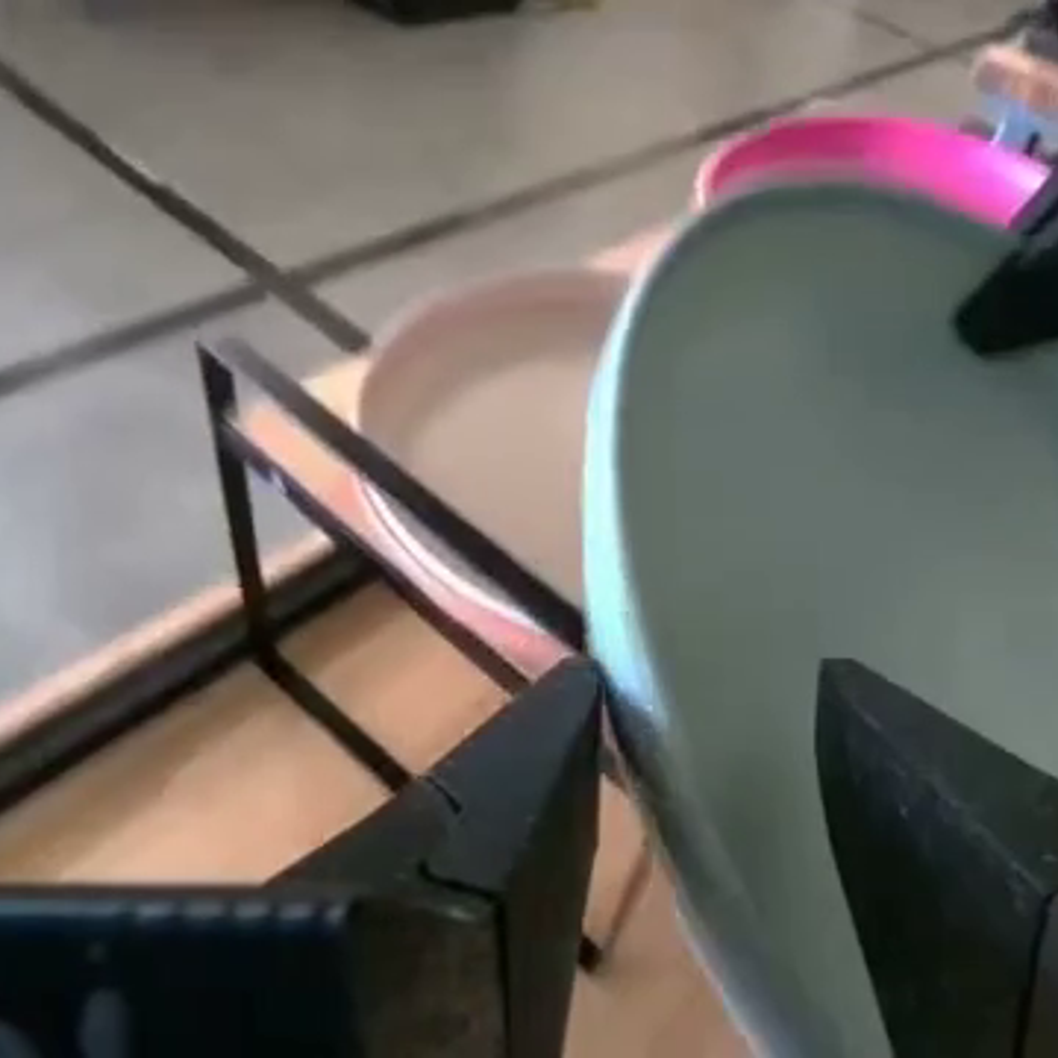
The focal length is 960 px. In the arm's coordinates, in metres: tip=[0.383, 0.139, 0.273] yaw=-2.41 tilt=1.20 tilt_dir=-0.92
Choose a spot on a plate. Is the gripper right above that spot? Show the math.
Plate: pixel (1003, 527)
Spot straight below the gripper: (716, 717)
Offset right in the picture: about 0.068 m
Offset up in the picture: about 0.072 m
Picture right, in the arm's axes = (cos(yaw), sin(yaw)) = (cos(-2.41), sin(-2.41)) = (-0.744, -0.668)
Picture up, in the arm's axes = (-sin(yaw), cos(yaw)) = (0.668, -0.744)
Move = offset right * picture right + offset up * picture up = 0.068 * (-0.744, -0.668) + 0.072 * (0.668, -0.744) = (-0.002, -0.099) m
Target = tip + move = (0.383, 0.139) + (-0.002, -0.099) = (0.381, 0.040) m
Distance to move = sqrt((-0.002)^2 + (-0.099)^2) = 0.099 m
Lined up (within 0.02 m)? 0.099 >= 0.02, so no
